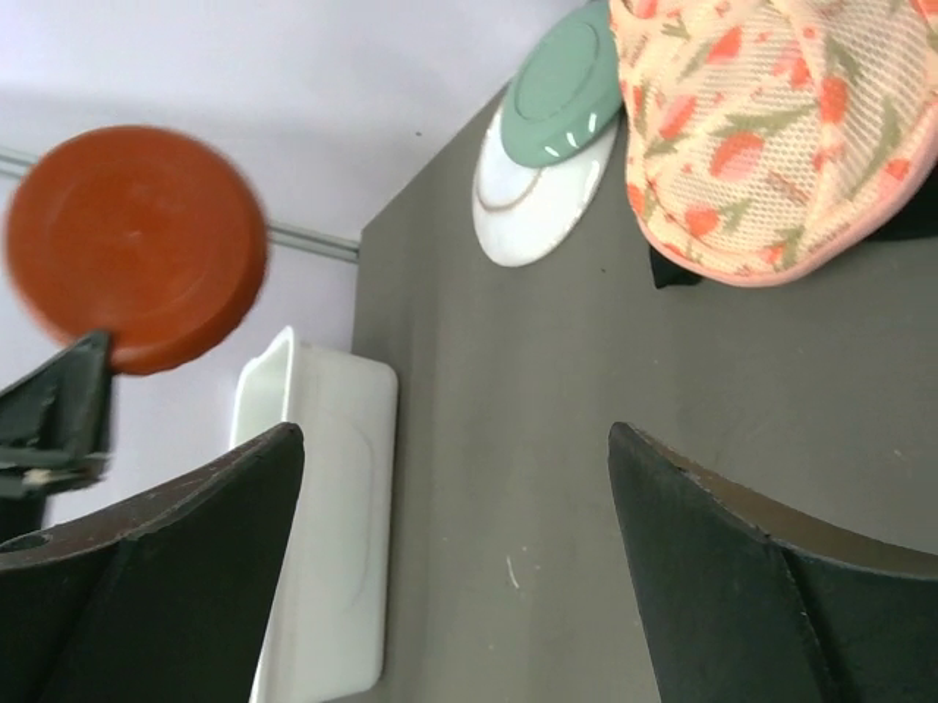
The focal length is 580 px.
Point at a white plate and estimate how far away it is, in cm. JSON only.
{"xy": [525, 208], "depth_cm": 51.2}
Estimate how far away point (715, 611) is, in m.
0.086
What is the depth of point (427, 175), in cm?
76.0
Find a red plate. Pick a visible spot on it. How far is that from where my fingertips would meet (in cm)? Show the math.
Where the fingertips would meet: pixel (454, 434), depth ≈ 14.9 cm
Red plate: pixel (138, 235), depth ≈ 37.4 cm
Ahead = object depth - fingertip depth = 37.4 - 14.9 = 22.5 cm
Right of the fingertips ≈ -21.3 cm
Down from the fingertips ≈ -10.0 cm
Straight-line distance = sqrt(ahead^2 + right^2 + down^2) = sqrt(22.5^2 + (-21.3)^2 + (-10.0)^2) = 32.6 cm
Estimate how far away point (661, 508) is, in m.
0.109
